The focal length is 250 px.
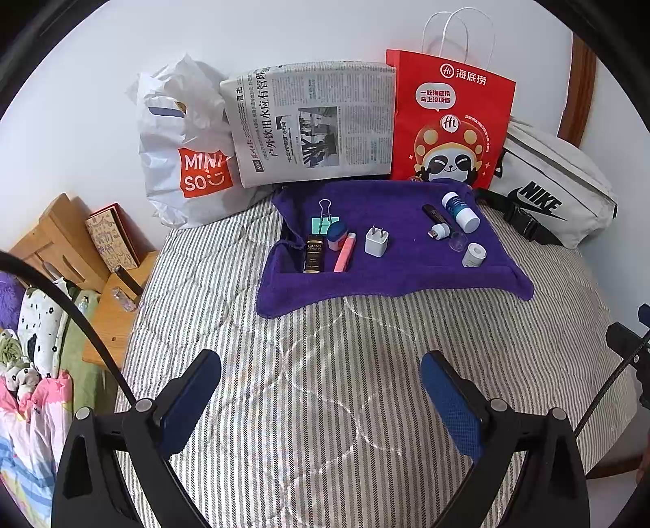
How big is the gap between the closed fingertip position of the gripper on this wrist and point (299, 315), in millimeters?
175

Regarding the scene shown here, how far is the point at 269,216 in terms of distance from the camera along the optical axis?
0.427 meters

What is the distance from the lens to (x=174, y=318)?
1.021ft

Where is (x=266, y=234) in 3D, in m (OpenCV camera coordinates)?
(-0.088, -0.078, 0.399)

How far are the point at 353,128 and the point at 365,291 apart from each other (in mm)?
263

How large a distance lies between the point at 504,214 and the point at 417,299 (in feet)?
1.014

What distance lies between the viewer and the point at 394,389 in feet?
0.787

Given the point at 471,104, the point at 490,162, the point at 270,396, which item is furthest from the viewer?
the point at 490,162

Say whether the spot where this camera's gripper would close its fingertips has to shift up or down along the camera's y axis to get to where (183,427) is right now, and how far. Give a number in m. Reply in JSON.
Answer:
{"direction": "down", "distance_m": 0.017}

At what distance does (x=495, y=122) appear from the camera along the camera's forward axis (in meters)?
0.300

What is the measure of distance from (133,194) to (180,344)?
508 mm

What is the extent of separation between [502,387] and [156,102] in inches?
21.35

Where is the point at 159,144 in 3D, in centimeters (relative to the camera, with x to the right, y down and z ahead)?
(-24.9, -21.1, 28.3)

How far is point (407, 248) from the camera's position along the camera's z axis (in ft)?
1.154

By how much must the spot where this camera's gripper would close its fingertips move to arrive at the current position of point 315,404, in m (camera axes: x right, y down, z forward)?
(-0.004, 0.093, 0.107)

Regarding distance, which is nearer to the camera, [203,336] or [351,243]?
[203,336]

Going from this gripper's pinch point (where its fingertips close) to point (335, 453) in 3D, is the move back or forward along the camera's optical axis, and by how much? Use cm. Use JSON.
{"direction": "forward", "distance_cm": 7.3}

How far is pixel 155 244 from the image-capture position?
654mm

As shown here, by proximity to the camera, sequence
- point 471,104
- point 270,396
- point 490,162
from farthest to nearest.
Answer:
point 490,162 > point 471,104 > point 270,396

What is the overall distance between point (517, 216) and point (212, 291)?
55.7cm

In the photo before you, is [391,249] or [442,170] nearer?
[391,249]

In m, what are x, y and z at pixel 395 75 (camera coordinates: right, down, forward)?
(0.115, -0.318, 0.275)

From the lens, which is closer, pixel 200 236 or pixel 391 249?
pixel 391 249

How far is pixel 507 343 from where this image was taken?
25.1 centimetres

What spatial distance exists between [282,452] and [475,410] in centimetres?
21.4

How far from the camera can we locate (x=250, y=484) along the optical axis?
18.4cm

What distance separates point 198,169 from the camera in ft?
1.052
